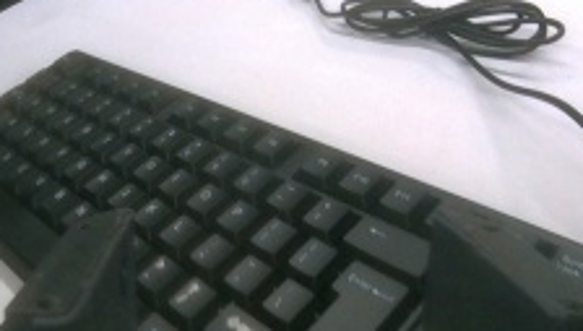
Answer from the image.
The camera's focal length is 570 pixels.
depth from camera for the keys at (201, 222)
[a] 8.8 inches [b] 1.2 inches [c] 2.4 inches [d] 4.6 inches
a
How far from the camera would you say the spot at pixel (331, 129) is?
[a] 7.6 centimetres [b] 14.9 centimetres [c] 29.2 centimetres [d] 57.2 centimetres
c
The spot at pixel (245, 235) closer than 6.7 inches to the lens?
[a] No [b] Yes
a
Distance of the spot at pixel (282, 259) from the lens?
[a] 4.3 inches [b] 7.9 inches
b
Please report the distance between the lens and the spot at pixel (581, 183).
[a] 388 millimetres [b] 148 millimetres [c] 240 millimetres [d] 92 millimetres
c
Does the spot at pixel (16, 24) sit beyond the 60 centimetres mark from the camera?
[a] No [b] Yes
a
